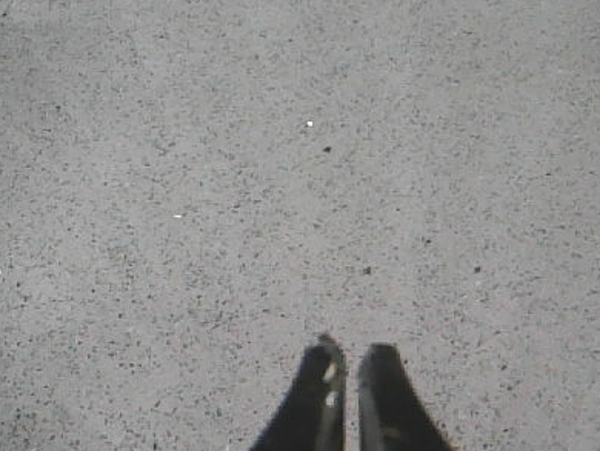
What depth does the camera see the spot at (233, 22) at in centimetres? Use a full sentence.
The spot at (233, 22) lies at roughly 55.7 centimeters from the camera.

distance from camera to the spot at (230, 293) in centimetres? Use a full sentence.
From the viewpoint of this photo, the spot at (230, 293) is 42.2 centimeters away.

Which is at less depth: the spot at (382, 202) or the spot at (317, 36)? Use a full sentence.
For the spot at (382, 202) versus the spot at (317, 36), closer to the camera is the spot at (382, 202).

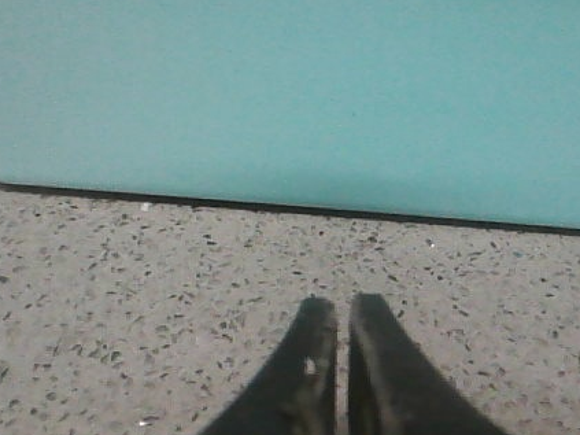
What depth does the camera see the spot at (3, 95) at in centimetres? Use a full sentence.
The spot at (3, 95) lies at roughly 18.5 centimeters from the camera.

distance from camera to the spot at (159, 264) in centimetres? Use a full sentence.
From the viewpoint of this photo, the spot at (159, 264) is 19.3 centimeters away.

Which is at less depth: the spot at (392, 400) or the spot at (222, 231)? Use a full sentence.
For the spot at (392, 400) versus the spot at (222, 231), closer to the camera is the spot at (392, 400).

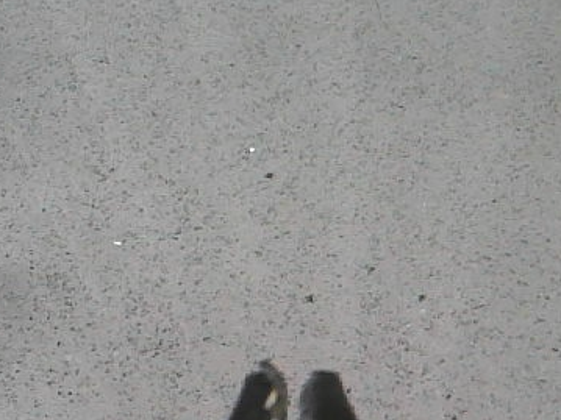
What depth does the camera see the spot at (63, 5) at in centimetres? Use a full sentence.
The spot at (63, 5) lies at roughly 60.2 centimeters from the camera.

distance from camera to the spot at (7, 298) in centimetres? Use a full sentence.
From the viewpoint of this photo, the spot at (7, 298) is 43.4 centimeters away.

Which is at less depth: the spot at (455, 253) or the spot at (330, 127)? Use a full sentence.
For the spot at (455, 253) versus the spot at (330, 127), closer to the camera is the spot at (455, 253).

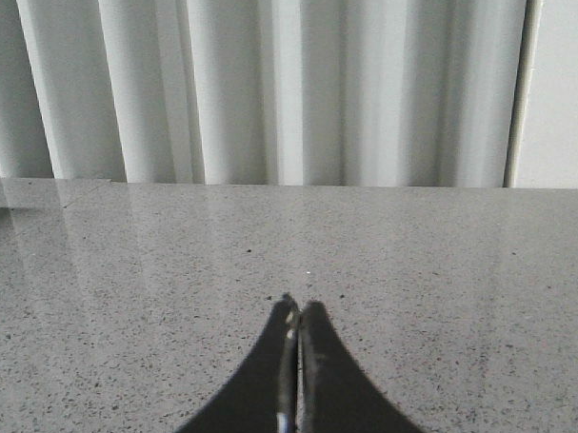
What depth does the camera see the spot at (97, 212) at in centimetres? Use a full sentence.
The spot at (97, 212) lies at roughly 59.3 centimeters from the camera.

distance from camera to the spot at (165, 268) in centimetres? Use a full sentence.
From the viewpoint of this photo, the spot at (165, 268) is 44.6 centimeters away.

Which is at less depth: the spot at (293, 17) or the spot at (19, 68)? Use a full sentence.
For the spot at (293, 17) versus the spot at (19, 68), closer to the camera is the spot at (293, 17).

